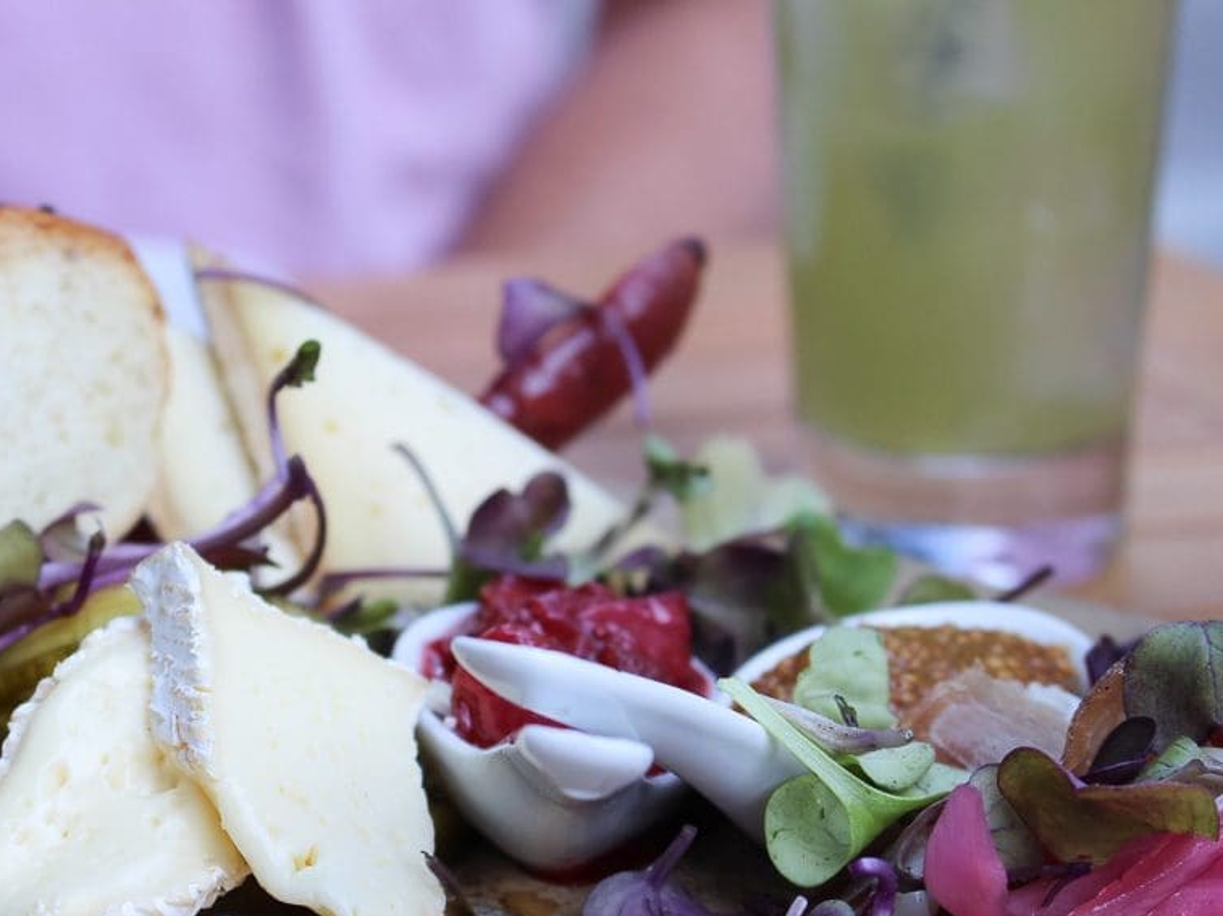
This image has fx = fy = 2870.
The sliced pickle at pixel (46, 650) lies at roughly 16.6 in from the camera.
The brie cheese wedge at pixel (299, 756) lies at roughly 15.0 in from the camera.
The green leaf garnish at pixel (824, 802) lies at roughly 14.7 in from the camera.
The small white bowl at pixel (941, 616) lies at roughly 16.9 in from the camera.
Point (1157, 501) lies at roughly 22.2 in from the camera.
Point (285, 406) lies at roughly 18.9 in from the camera.
